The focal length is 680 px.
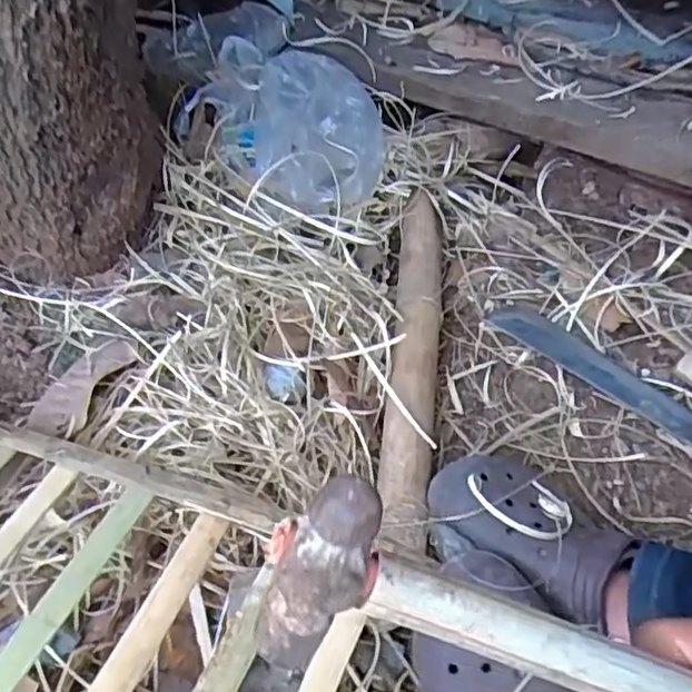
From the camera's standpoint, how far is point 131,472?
1.698ft

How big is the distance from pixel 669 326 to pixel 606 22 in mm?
408

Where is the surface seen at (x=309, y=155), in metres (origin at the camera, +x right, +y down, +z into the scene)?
(-0.039, -0.206, 0.731)

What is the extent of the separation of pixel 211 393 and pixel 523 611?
1.283 ft

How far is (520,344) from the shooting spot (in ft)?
2.391

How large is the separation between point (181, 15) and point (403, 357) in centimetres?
60.7

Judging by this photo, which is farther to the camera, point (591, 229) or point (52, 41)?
point (591, 229)

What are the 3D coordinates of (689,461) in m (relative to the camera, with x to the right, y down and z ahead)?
(0.322, 0.108, 0.637)

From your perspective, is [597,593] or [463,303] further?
[463,303]

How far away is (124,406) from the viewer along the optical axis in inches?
23.80

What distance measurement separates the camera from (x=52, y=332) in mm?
678

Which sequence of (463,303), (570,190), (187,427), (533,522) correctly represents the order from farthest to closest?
(570,190), (463,303), (187,427), (533,522)

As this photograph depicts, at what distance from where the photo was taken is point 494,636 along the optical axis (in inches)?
10.69

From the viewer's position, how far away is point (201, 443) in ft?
1.876

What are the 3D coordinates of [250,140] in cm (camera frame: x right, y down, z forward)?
(-11.5, -24.9, 82.2)

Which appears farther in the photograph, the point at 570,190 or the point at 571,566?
the point at 570,190

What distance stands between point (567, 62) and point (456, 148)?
17.4cm

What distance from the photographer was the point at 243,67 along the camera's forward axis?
0.873 metres

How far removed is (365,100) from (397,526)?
0.551 m

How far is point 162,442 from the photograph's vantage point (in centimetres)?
58.2

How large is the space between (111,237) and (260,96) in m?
0.259

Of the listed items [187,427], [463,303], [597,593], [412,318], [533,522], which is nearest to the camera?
[597,593]

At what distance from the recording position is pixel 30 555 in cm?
53.6
